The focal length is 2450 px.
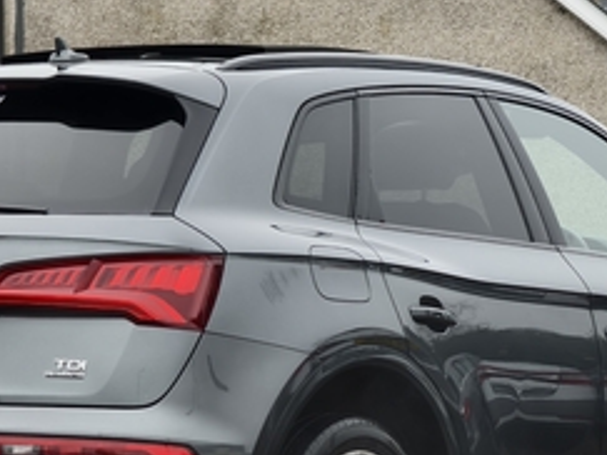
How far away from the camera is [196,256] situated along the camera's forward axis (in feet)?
19.4

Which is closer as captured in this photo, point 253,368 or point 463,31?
point 253,368

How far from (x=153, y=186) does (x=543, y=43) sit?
65.0 ft

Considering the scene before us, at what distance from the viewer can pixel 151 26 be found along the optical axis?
82.9 ft

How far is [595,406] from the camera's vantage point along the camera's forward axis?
7.14 metres

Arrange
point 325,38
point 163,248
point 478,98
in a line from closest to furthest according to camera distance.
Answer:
point 163,248 → point 478,98 → point 325,38

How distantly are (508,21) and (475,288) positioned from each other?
750 inches

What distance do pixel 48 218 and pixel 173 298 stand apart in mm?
397

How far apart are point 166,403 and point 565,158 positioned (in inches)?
79.1

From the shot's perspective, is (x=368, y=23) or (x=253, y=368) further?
(x=368, y=23)

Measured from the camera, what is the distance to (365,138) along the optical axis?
6.82 meters

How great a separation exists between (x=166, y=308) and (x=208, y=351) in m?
0.15

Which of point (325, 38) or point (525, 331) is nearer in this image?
point (525, 331)

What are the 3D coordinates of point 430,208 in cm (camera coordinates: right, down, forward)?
(36, -5, 691)

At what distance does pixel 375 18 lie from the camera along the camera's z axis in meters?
25.6

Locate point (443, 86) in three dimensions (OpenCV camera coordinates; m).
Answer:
(0.41, -0.42, 7.26)

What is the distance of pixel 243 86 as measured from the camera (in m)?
6.48

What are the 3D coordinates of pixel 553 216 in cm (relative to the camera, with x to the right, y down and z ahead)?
(75, -3, 735)

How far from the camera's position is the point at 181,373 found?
19.1 ft

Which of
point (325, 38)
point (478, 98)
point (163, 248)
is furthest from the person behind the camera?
point (325, 38)

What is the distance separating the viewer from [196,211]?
602 cm

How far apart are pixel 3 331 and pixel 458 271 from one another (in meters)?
1.44

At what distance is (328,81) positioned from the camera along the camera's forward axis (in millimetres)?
6818
